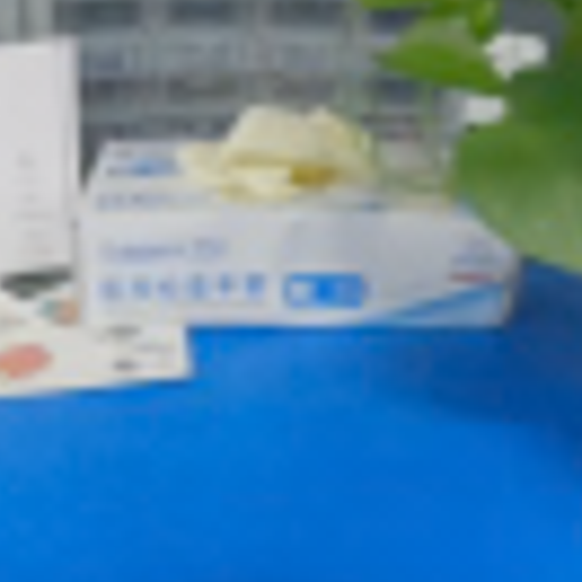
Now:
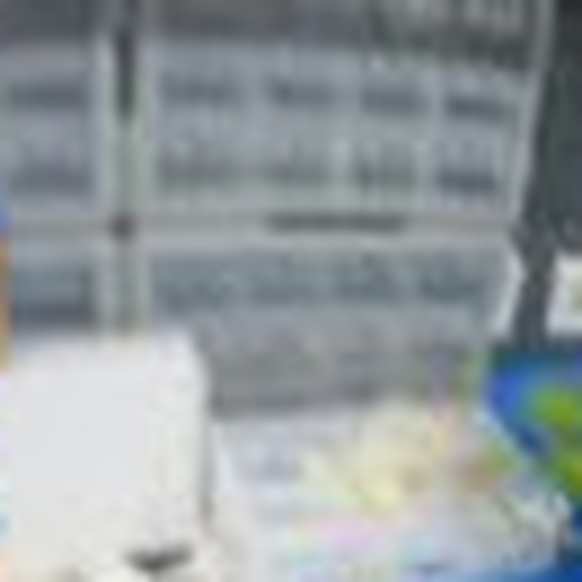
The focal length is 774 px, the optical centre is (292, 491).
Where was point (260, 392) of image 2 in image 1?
[176, 117]
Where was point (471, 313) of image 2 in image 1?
hidden
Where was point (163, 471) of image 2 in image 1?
[37, 179]
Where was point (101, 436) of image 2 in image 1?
out of view
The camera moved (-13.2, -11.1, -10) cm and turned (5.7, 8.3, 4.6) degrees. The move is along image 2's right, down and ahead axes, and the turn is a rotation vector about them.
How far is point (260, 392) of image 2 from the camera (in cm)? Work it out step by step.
Same point in image 1: (176, 117)
Lens distortion: too large to triangulate
Estimated depth ≈ 55.7 cm
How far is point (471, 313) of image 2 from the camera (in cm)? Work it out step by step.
Same point in image 1: hidden, so can't triangulate
Estimated depth ≈ 57.3 cm
